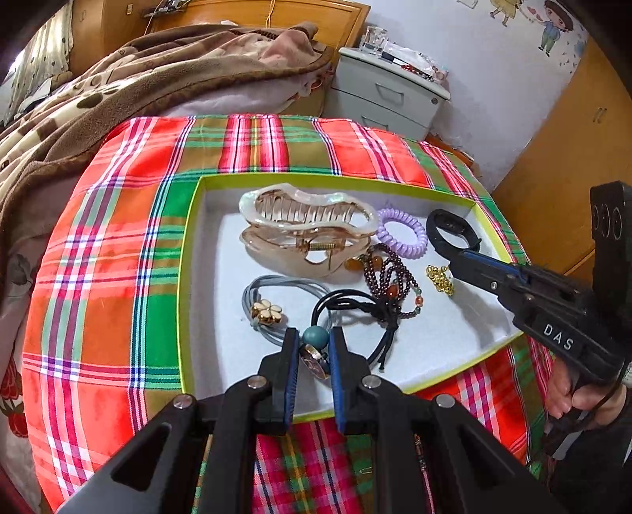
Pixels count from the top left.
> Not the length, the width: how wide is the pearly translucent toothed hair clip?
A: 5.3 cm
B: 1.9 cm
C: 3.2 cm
A
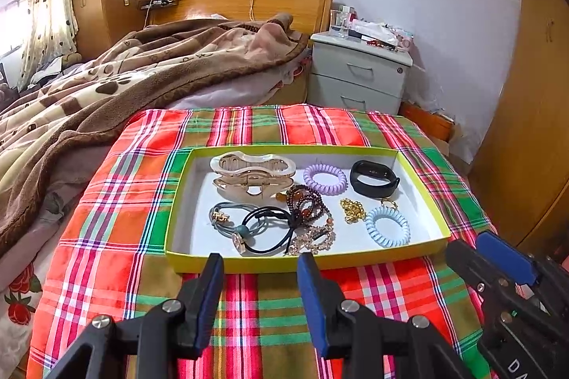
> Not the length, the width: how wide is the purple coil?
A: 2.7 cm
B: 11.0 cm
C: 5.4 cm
C
